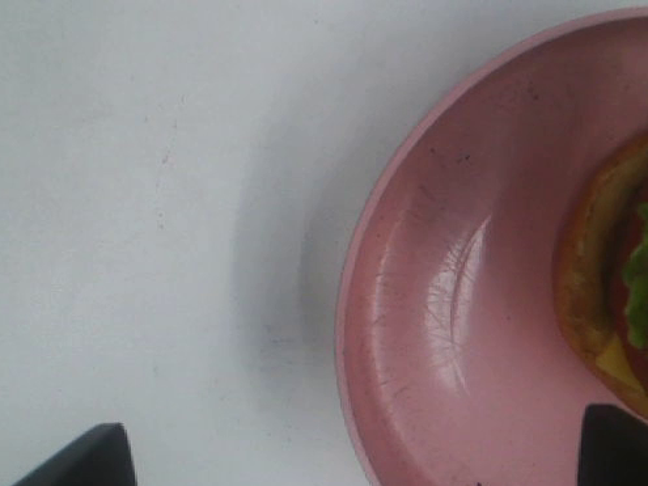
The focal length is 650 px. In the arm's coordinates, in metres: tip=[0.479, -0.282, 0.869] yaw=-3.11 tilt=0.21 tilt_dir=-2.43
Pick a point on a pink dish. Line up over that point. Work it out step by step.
Pink dish: pixel (465, 389)
Spot straight below the gripper: (285, 305)
Error right in the picture: about 0.065 m
Error up in the picture: about -0.032 m
Picture right, in the arm's axes = (cos(yaw), sin(yaw)) = (cos(-3.11), sin(-3.11)) = (-1.000, -0.032)
Picture up, in the arm's axes = (-sin(yaw), cos(yaw)) = (0.032, -1.000)
Move = error right * picture right + error up * picture up = 0.065 * (-1.000, -0.032) + (-0.032) * (0.032, -1.000) = (-0.066, 0.030) m
Target = tip + move = (0.479, -0.282) + (-0.066, 0.030) = (0.413, -0.252) m
Distance to move = sqrt((-0.066)^2 + 0.030^2) = 0.072 m
Lined up to begin with (within 0.02 m)? 0.072 >= 0.02, so no
